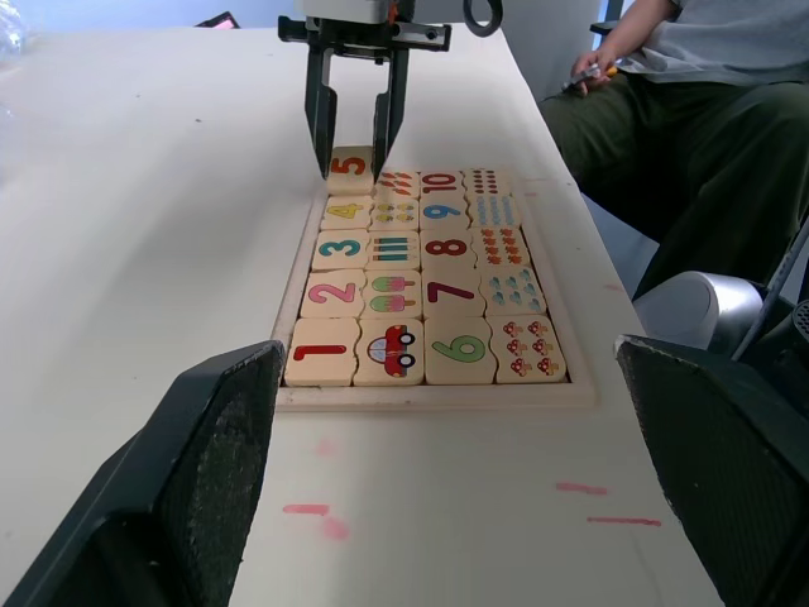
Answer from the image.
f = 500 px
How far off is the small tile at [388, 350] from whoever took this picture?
about 8.2 in

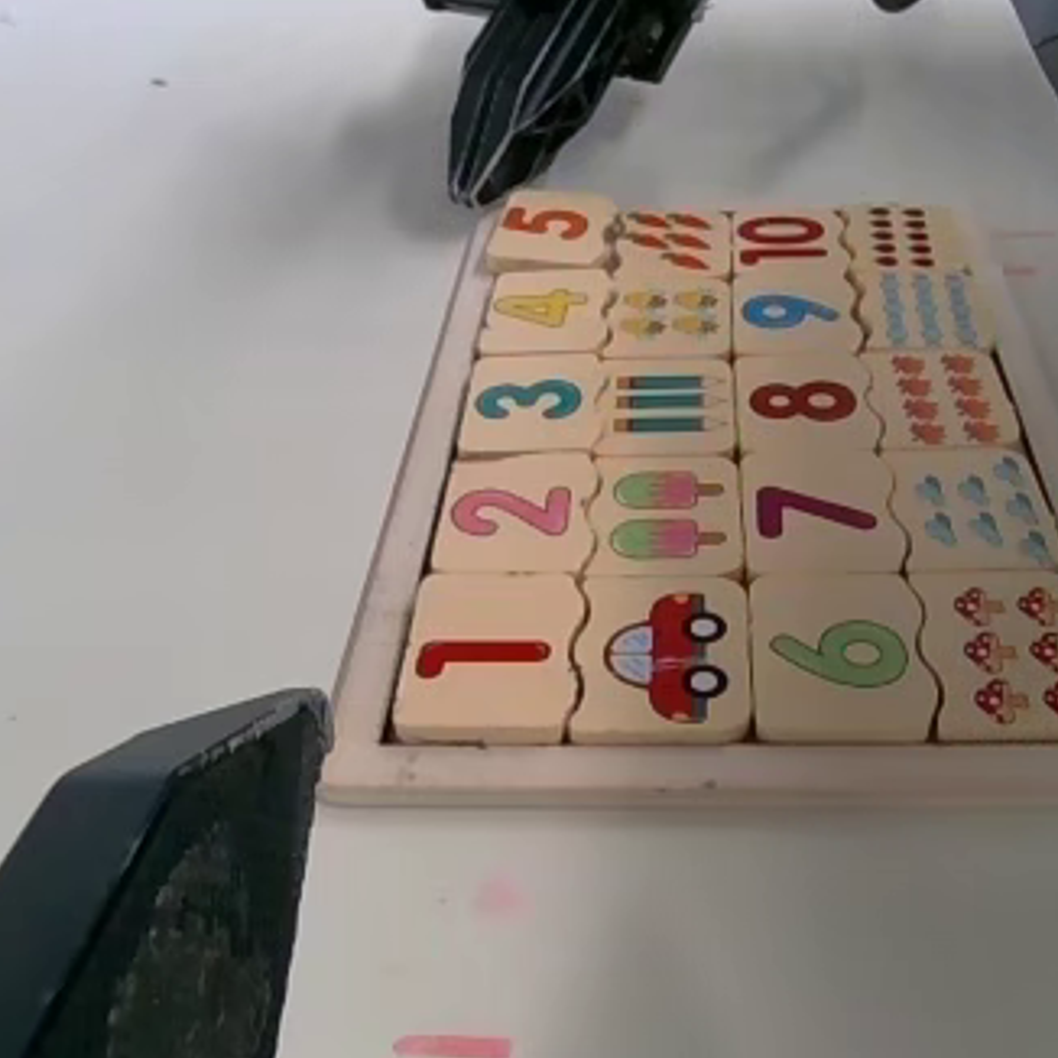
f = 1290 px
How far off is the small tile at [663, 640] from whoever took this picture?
about 8.4 in

